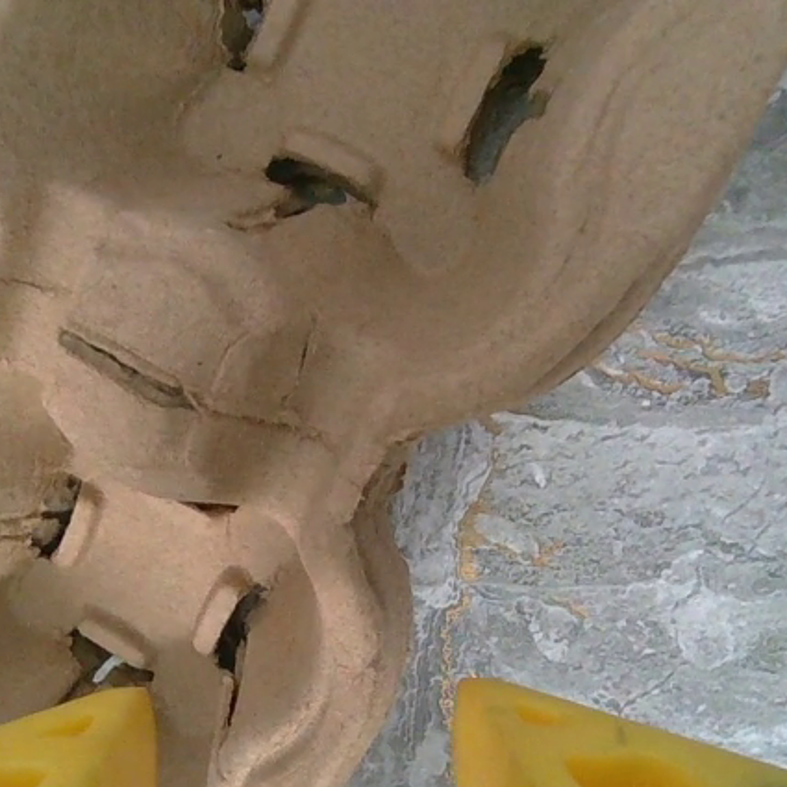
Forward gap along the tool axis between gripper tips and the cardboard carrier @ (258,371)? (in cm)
About 2.6 cm
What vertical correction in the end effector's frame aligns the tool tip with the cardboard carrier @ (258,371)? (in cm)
Up: 3.8 cm
